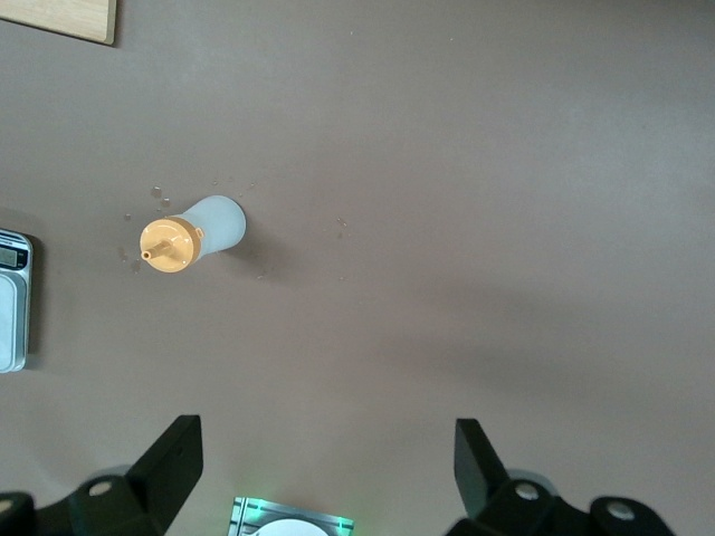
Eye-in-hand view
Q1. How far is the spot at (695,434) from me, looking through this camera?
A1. 64.4 cm

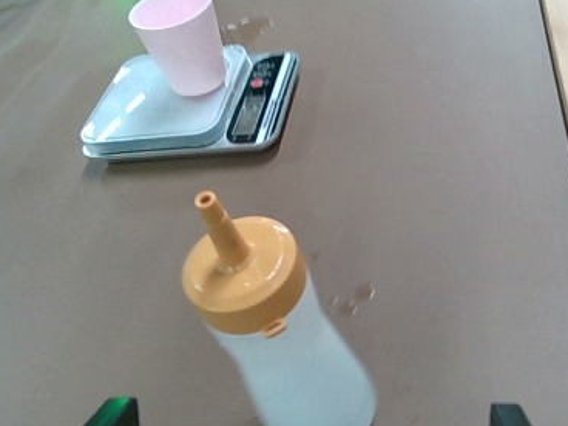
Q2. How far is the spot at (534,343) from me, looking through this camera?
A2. 36.9 cm

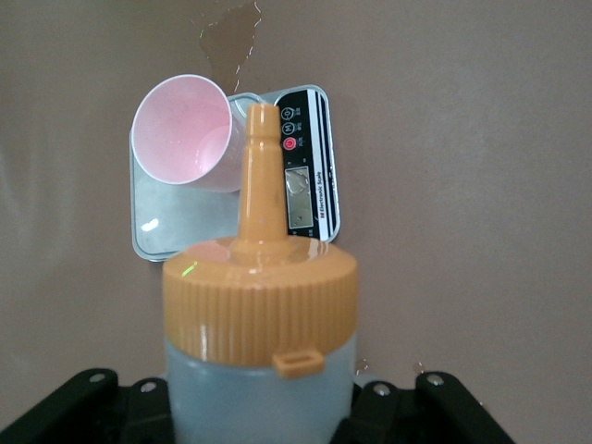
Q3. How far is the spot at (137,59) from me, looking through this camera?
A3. 40.6 cm

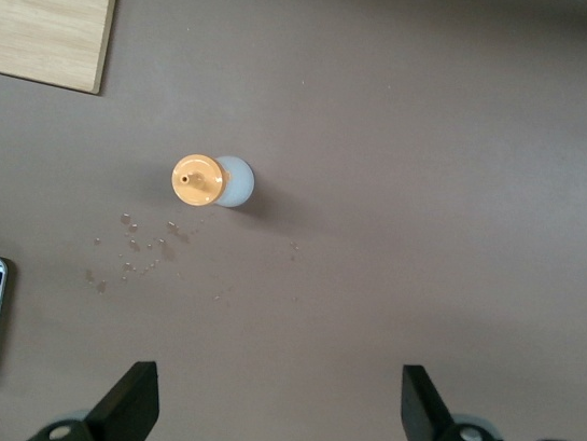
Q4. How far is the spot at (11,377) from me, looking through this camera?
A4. 64.1 cm

